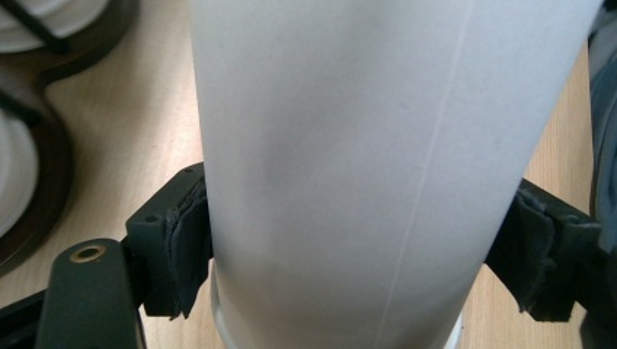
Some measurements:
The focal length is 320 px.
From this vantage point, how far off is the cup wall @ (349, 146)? 0.044 metres.
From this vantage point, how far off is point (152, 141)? 0.161 metres.
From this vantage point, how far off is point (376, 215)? 0.049 metres.
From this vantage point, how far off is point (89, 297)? 0.052 metres.
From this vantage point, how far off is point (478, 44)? 0.039 metres.
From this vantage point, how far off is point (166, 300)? 0.072 metres.
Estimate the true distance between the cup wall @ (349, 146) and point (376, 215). 0.013 metres.
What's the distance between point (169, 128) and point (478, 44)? 0.156 metres.
